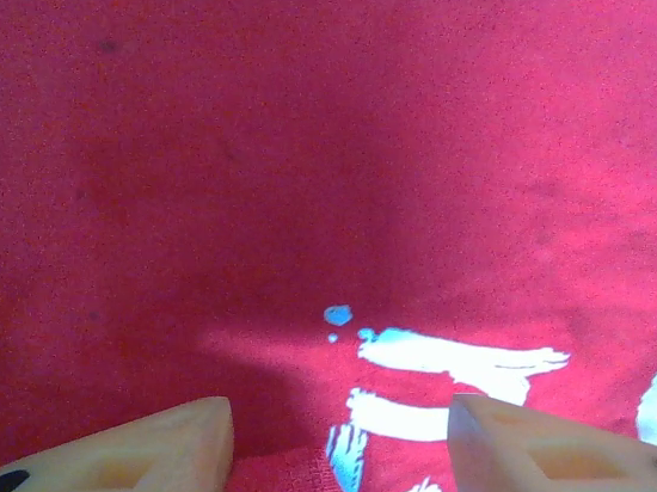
Prompt: Distance of the point at (57, 305) from the lens?
1) 4.6 centimetres
2) 19.6 centimetres
3) 9.5 centimetres
4) 2.2 centimetres
Response: 3) 9.5 centimetres

Prompt: Going by depth from the camera, is the point at (122, 146) the nearer one relative to the point at (650, 210)?
1) Yes
2) No
Response: 1) Yes

Prompt: Okay, the point at (418, 352) versus the point at (72, 80): which one's closer to the camera?
1) the point at (72, 80)
2) the point at (418, 352)
Response: 1) the point at (72, 80)

Prompt: Please give distance of the point at (72, 80) from the point at (122, 146).
Response: 1.5 centimetres

Prompt: The point at (466, 18) is how far from the camera?
1) 38.7 centimetres
2) 10.1 centimetres
3) 19.7 centimetres
Response: 2) 10.1 centimetres

Prompt: Camera-to-point at (234, 343) range?
1) 10.4 centimetres
2) 18.3 centimetres
Response: 1) 10.4 centimetres

